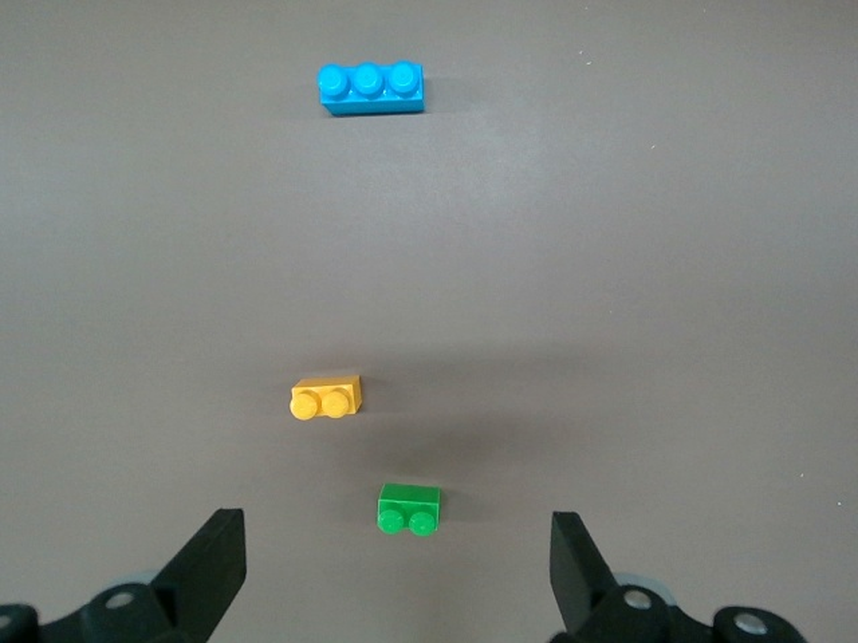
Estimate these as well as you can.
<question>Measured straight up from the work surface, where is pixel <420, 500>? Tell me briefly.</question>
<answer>Its height is 3.1 centimeters.</answer>
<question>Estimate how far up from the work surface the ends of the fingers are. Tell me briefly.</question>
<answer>The tips are 38.5 centimeters up.</answer>
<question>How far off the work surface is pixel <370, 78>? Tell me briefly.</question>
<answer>It's 3.8 centimeters up.</answer>
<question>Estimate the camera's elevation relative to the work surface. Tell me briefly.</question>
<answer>The camera is at 53.5 centimeters.</answer>
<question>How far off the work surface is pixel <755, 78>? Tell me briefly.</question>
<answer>It's 0.0 centimeters up.</answer>
